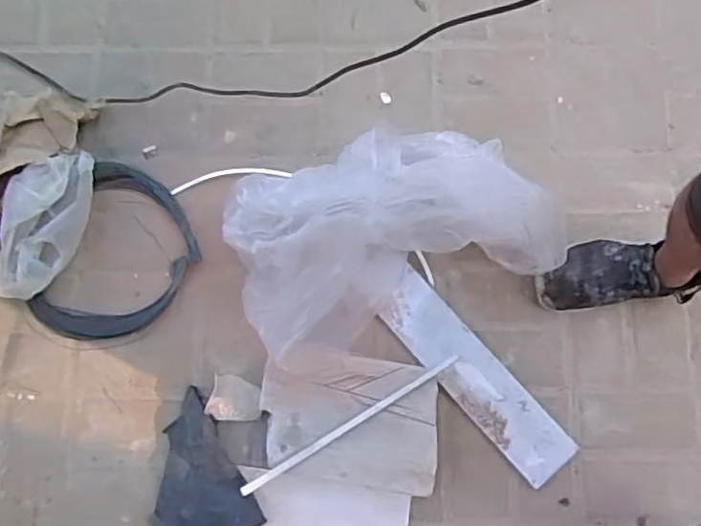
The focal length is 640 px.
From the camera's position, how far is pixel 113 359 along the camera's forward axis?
1109 millimetres

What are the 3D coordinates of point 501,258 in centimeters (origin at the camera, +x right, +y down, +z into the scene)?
(26.0, -0.7, 110.7)

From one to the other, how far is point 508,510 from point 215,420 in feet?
1.64

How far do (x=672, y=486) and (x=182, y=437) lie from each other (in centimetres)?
81.0

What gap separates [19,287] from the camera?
1.07m

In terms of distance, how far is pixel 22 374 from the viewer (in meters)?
1.10

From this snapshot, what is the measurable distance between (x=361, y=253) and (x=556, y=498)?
0.52 m

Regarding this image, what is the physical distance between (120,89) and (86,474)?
0.68 m

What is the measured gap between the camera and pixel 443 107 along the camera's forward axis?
1187 millimetres

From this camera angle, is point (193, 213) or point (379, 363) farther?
point (193, 213)

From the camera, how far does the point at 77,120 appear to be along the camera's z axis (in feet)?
3.65

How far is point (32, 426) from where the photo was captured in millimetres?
1087

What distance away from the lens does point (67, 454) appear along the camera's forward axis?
1077 millimetres

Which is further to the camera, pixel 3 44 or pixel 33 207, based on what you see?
pixel 3 44

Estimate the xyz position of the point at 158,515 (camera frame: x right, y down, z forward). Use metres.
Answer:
(-0.309, 0.405, 1.035)

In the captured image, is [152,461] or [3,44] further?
[3,44]

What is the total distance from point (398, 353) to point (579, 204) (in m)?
0.42

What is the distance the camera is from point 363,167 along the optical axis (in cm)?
93.5

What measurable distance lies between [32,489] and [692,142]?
4.241ft

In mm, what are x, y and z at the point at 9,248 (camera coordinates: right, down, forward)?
(-567, -25, 1068)

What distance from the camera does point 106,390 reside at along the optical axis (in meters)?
1.10
